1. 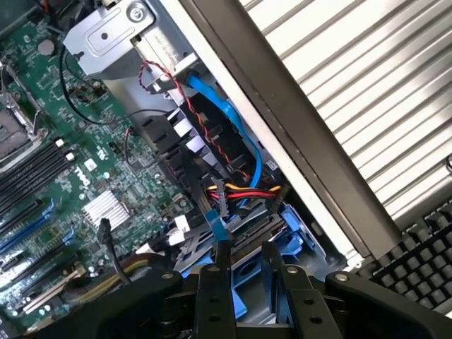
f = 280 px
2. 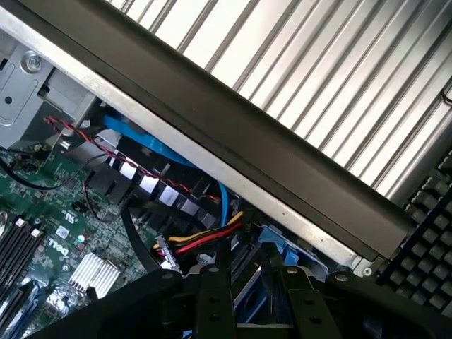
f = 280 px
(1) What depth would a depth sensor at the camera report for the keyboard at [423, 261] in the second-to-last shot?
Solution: 349 mm
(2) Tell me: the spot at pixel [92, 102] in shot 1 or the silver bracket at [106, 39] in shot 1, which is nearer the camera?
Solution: The silver bracket at [106, 39] in shot 1
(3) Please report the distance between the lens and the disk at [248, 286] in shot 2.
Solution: 187 mm
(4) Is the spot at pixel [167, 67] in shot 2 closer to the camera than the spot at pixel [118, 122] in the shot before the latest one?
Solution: Yes
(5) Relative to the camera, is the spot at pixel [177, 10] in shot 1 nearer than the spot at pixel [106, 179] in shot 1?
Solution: Yes
